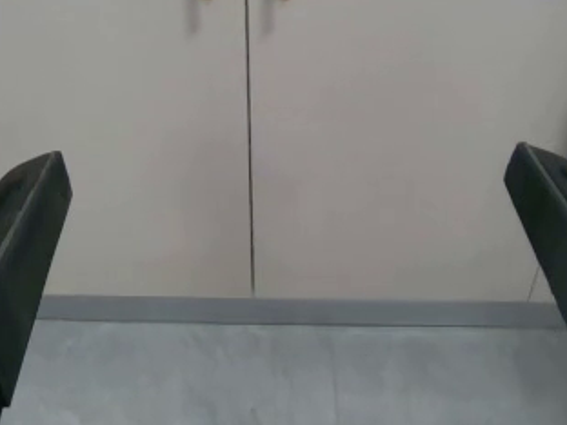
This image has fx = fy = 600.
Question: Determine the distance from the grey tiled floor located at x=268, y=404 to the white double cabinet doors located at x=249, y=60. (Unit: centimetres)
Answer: approximately 50.9 centimeters

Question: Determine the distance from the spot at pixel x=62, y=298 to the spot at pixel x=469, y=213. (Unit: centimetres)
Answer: approximately 62.2 centimeters

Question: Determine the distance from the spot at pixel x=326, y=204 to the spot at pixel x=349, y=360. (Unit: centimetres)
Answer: approximately 29.4 centimeters

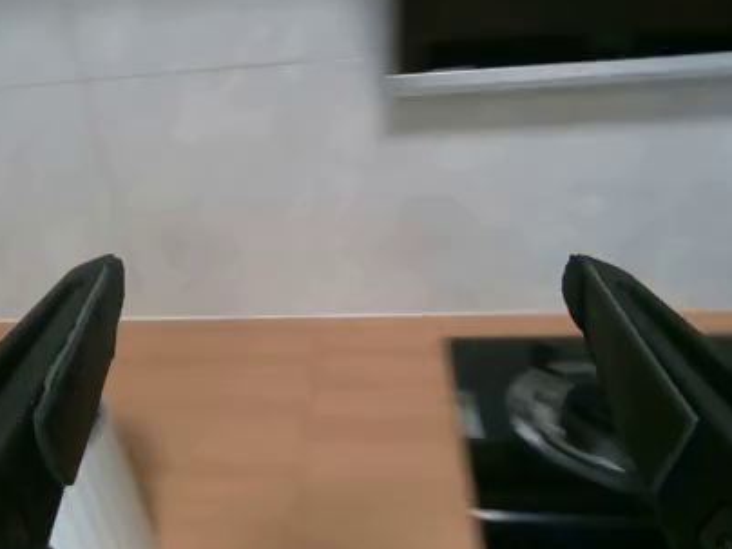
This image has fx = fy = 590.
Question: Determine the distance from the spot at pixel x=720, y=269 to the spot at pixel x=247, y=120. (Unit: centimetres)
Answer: approximately 75.9 centimeters

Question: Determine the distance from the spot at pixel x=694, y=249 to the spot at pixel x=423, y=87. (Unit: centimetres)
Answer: approximately 51.9 centimeters

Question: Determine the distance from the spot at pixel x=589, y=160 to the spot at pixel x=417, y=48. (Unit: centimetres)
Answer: approximately 32.5 centimeters

